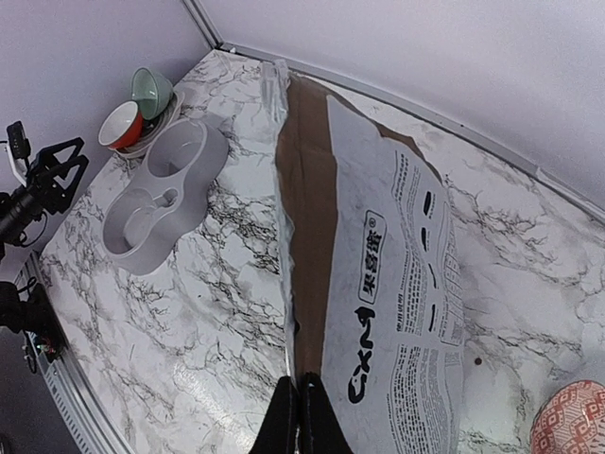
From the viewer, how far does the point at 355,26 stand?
44.2cm

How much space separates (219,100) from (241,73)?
84 mm

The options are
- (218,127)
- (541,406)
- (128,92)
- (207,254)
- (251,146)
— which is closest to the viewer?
(541,406)

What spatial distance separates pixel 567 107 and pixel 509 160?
0.132 m

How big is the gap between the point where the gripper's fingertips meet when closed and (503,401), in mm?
354

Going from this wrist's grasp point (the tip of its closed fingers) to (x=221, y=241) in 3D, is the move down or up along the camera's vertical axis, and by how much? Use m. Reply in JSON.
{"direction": "up", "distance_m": 0.025}

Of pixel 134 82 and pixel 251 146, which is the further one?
pixel 134 82

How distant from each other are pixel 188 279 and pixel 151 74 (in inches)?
16.74

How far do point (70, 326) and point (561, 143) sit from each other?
89.4 centimetres

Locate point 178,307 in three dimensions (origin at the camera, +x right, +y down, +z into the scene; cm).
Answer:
(-17.8, 12.8, 46.8)

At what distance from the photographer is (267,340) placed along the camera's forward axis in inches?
16.18

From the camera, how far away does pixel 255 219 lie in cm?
49.0

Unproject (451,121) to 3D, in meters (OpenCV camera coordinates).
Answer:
(0.250, -0.163, 0.462)

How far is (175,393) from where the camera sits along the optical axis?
412 mm

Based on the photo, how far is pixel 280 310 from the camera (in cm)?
42.4

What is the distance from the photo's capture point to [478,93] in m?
0.387

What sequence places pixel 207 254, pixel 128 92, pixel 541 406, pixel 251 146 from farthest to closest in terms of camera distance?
pixel 128 92 → pixel 251 146 → pixel 207 254 → pixel 541 406

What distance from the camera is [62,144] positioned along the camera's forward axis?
1.444 ft

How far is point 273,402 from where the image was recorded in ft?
0.250

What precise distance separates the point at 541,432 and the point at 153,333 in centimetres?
55.8

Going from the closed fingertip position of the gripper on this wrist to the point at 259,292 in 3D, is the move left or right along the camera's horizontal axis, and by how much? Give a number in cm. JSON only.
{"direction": "left", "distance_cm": 5.0}

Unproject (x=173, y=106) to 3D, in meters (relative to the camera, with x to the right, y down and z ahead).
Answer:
(-0.266, -0.259, 0.652)

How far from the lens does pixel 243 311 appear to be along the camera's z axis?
437 millimetres

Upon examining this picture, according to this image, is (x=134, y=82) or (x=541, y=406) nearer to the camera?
(x=541, y=406)

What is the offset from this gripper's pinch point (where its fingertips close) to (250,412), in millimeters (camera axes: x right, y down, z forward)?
(-59, 194, 281)

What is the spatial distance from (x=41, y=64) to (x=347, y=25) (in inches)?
24.45

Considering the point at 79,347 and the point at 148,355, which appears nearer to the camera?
the point at 148,355
